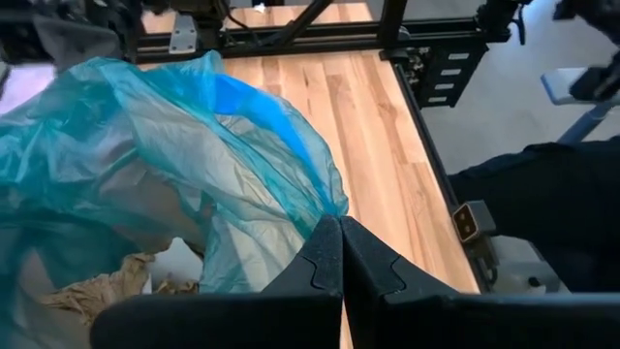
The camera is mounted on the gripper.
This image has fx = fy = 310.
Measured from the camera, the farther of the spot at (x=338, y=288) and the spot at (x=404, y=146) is the spot at (x=404, y=146).
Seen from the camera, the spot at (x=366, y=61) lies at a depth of 25.7 inches.
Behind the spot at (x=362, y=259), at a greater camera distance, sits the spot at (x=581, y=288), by 19.9 inches.
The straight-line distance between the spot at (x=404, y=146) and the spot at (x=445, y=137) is 42.4 inches.
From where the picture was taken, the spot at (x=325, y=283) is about 2.4 inches away.
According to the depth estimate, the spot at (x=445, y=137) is 58.7 inches from the camera.
